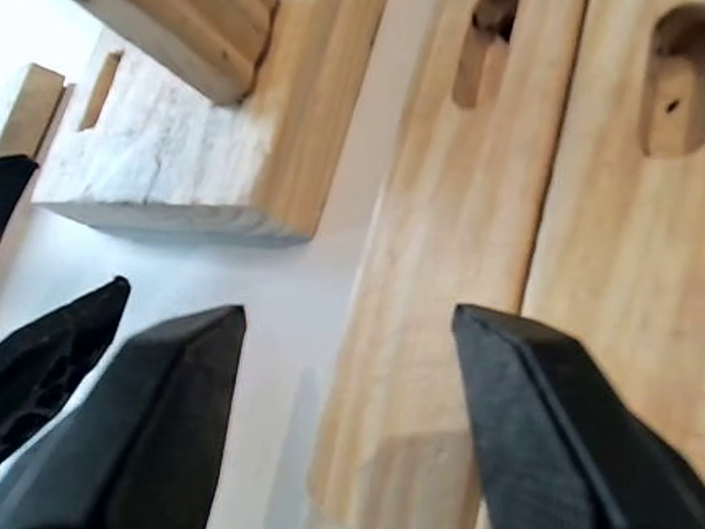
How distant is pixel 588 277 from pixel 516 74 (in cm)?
5.5

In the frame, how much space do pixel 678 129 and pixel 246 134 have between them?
110mm

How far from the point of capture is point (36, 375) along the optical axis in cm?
13.9

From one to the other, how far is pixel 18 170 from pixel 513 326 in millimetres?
179

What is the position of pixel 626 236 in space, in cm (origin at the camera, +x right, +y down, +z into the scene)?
(5.4, -0.5, 10.0)

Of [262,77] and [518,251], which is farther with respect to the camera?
[262,77]

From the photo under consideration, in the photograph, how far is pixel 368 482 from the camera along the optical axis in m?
0.11

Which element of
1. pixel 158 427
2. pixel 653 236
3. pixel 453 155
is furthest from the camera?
pixel 453 155

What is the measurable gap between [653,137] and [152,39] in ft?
0.42

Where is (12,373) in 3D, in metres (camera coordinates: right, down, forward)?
(-0.099, 0.032, 0.139)

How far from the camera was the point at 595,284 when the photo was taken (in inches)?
3.95

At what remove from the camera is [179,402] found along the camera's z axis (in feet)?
0.22

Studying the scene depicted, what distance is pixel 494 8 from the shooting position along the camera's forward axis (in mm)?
142

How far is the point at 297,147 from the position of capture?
15.4 centimetres

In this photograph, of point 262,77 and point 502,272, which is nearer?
point 502,272

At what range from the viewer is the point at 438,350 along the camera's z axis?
11.2 centimetres

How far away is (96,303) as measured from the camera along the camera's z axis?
146 mm

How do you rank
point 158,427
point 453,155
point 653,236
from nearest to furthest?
point 158,427 < point 653,236 < point 453,155

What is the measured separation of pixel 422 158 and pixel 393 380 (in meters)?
0.06

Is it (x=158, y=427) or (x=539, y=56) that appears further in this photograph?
(x=539, y=56)

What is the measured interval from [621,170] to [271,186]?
8.9 centimetres

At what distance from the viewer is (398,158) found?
0.456 feet

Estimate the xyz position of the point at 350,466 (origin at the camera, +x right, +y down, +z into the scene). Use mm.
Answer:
(0, 48, 113)
